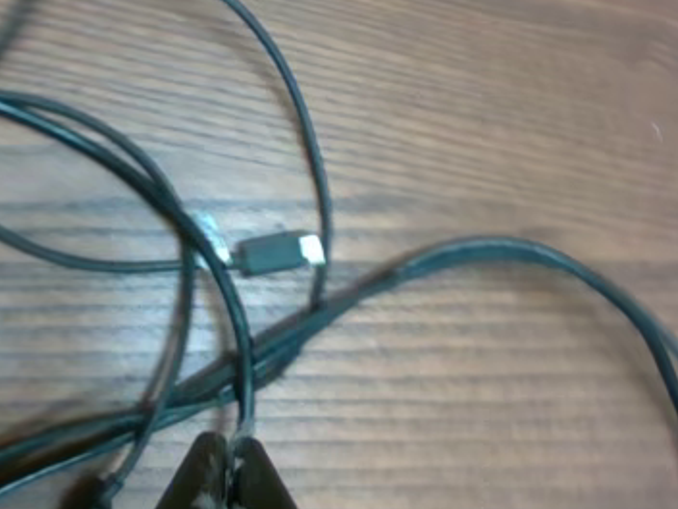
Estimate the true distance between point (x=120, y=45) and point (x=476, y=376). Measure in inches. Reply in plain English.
distance from point (x=120, y=45) to point (x=476, y=376) is roughly 6.9 in

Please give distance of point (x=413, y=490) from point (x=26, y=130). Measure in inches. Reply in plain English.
The distance from point (x=413, y=490) to point (x=26, y=130) is 7.1 in.

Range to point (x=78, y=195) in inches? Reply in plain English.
From the viewpoint of this photo, point (x=78, y=195) is 7.6 in away.

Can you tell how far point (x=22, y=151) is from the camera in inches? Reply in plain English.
The scene depth at point (x=22, y=151) is 7.4 in.

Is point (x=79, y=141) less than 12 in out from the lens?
yes

